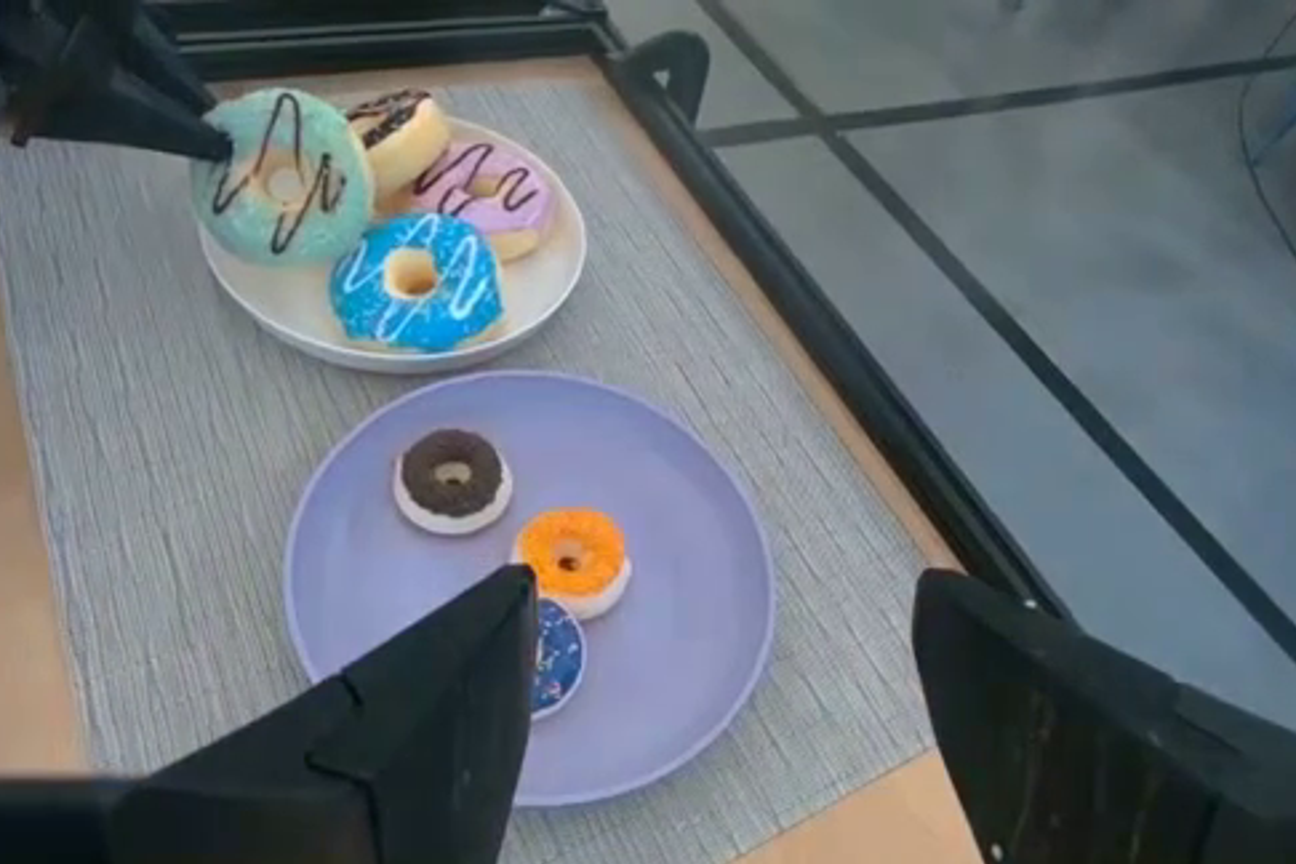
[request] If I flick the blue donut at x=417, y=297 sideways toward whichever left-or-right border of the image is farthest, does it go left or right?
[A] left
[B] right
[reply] [B] right
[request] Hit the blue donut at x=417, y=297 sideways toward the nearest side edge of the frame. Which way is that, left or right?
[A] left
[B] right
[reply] [A] left
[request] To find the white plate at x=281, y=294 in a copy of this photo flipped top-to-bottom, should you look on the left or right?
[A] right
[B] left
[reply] [B] left
